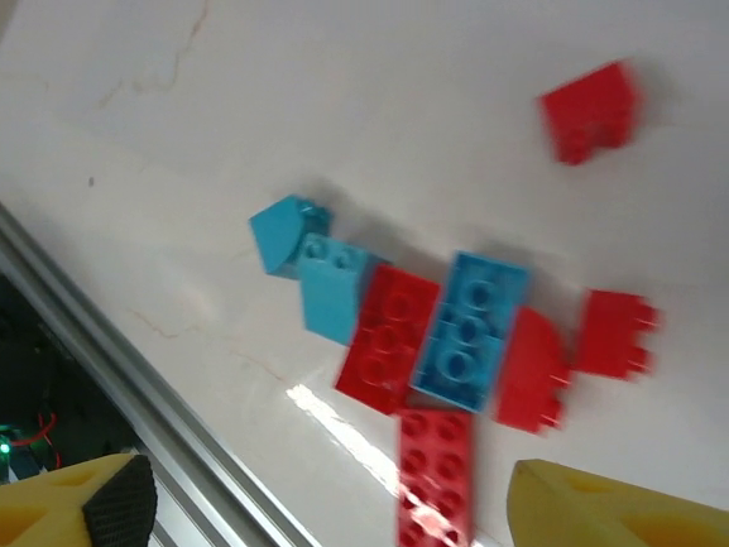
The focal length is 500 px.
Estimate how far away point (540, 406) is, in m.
0.19
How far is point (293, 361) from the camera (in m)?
0.27
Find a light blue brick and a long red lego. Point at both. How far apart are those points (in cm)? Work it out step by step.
Light blue brick: pixel (464, 350), depth ≈ 21.6 cm
Long red lego: pixel (398, 303), depth ≈ 22.8 cm
Offset in the image plane ≈ 3.4 cm
Depth offset = 22.8 − 21.6 = 1.2 cm
Straight-line distance = √(offset in the image plane² + depth offset²) = √(3.4² + 1.2²) = 3.6 cm
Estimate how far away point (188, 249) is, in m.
0.31
